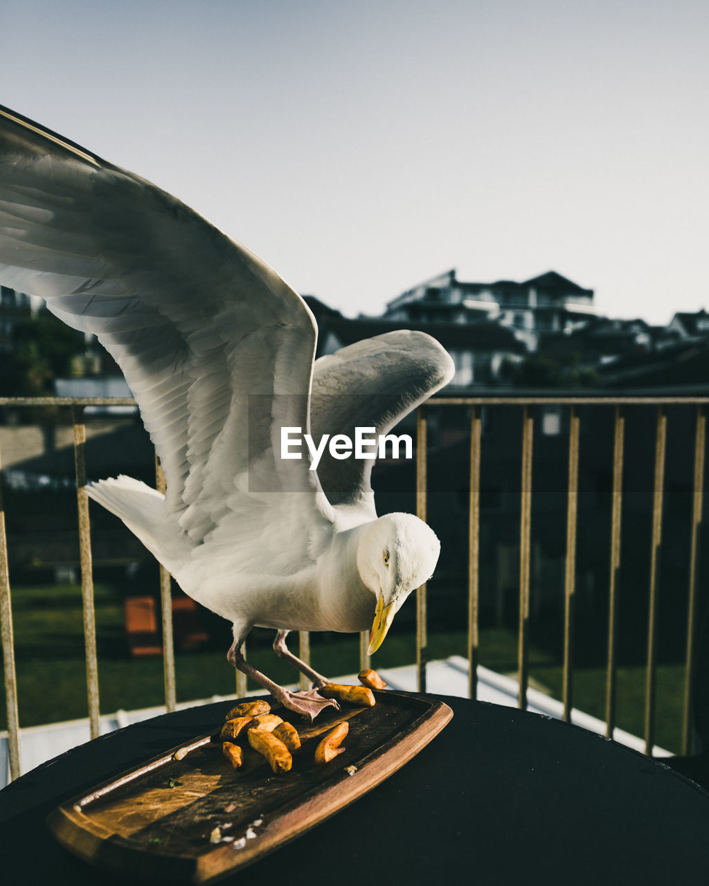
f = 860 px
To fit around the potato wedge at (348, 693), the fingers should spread 18 millimeters.
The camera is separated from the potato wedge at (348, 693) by 877 millimeters.
